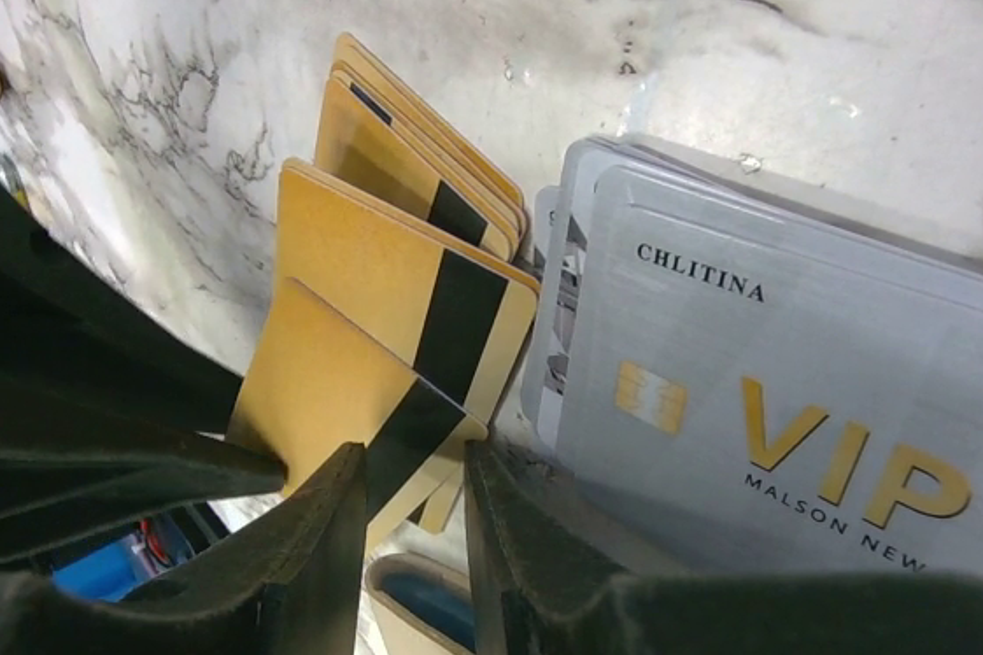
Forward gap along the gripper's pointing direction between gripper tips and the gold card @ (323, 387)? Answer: approximately 1.8 cm
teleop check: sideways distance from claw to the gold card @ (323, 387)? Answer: 2.1 cm left
